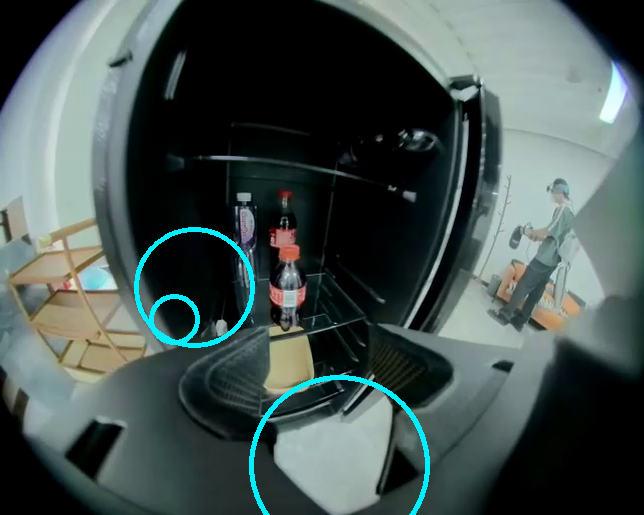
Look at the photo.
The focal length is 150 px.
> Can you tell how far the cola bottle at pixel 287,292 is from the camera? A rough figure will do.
The cola bottle at pixel 287,292 sits about 22 cm away.
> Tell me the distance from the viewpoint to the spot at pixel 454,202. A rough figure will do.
The spot at pixel 454,202 sits about 16 cm away.
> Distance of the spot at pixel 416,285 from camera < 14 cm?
No.
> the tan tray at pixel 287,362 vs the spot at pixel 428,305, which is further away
The tan tray at pixel 287,362 is the more distant one.
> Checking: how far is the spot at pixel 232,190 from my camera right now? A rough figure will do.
Estimated at 32 cm.
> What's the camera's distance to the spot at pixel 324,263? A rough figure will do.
Roughly 50 cm from the viewpoint.
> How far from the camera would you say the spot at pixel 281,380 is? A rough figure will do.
27 cm.
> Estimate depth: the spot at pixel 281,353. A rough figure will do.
33 cm.
